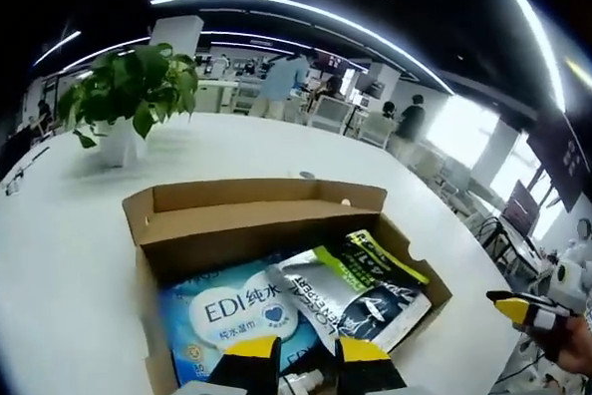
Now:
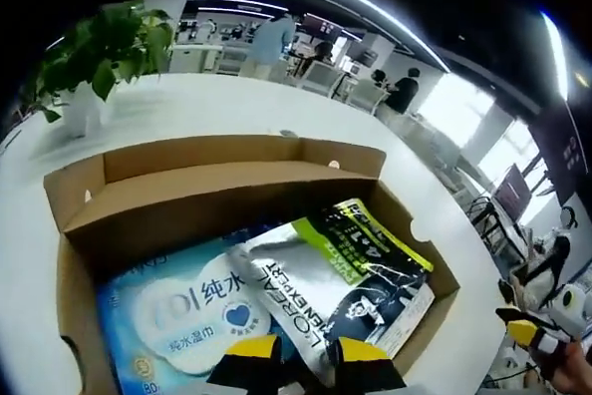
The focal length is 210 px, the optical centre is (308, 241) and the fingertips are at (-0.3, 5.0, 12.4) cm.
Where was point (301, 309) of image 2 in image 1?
[321, 308]
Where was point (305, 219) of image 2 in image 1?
[322, 247]
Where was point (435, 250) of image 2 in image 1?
[429, 267]
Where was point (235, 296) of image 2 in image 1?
[272, 301]
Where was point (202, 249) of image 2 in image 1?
[246, 267]
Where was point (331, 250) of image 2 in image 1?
[343, 269]
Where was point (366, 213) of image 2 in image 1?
[372, 241]
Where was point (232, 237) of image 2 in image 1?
[268, 260]
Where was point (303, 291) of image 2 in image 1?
[322, 297]
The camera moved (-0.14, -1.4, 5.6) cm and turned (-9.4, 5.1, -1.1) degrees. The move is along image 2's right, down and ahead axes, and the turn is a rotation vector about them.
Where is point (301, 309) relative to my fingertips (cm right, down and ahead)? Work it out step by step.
Match in image 1: (321, 308)
Lens distortion: small
Without the rotation = (321, 308) rotated by (9.4, -5.1, 1.1) degrees = (301, 272)
Disparity in y = 272 − 309 = -37 px
Pixels from centre = 272 − 241 = 31 px
Depth = (focal length × move down − pixels from centre × move ahead) / disparity = (210 × (-1.4) − 31 × 5.6) / (-37) = (-294 − 173.6) / (-37) = -467.6 / (-37) = 12.6 cm
Right of the camera = (x − centre x) × depth / focal length = (301 − 308) × 12.6 / 210 = -0.4 cm
Down from the camera = (y − centre y) × depth / focal length = (309 − 241) × 12.6 / 210 = 4.1 cm
Offset = (right, down, depth) − fingertips = (-0.4, 4.1, 12.6) − (-0.3, 5.0, 12.4) = (-0.1, -0.9, 0.2) cm
Between the fingers? yes
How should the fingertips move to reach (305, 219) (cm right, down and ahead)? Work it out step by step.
Match in image 1: (322, 247)
Lens distortion: small
Without the rotation = (322, 247) rotated by (9.4, -5.1, 1.1) degrees = (304, 212)
Disparity in y = 212 − 219 = -7 px, too small to triangulate
Depth ≈ 18.6 cm
Right of the camera = (x − centre x) × depth / focal length = (305 − 308) × 18.6 / 210 = -0.3 cm
Down from the camera = (y − centre y) × depth / focal length = (219 − 241) × 18.6 / 210 = -1.9 cm
Offset = (right, down, depth) − fingertips = (-0.3, -1.9, 18.6) − (-0.3, 5.0, 12.4) = (0.0, -6.9, 6.2) cm
Between the fingers? no
